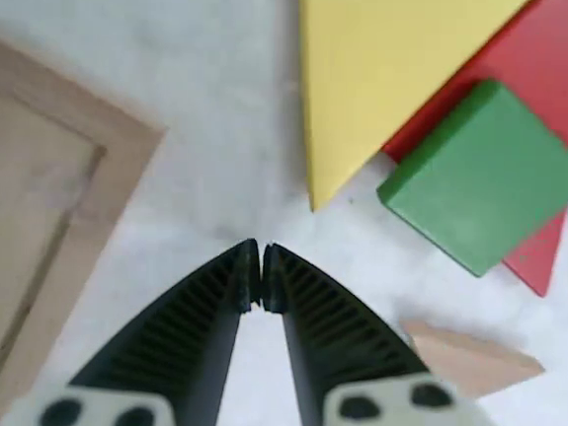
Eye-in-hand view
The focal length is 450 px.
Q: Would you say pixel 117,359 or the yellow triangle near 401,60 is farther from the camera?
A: the yellow triangle near 401,60
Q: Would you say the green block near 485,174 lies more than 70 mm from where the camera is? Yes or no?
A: yes
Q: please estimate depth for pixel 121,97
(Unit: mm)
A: approximately 125 mm
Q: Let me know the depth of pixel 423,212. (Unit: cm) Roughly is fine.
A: approximately 13 cm
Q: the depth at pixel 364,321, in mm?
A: approximately 99 mm
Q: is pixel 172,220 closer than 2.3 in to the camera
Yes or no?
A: no
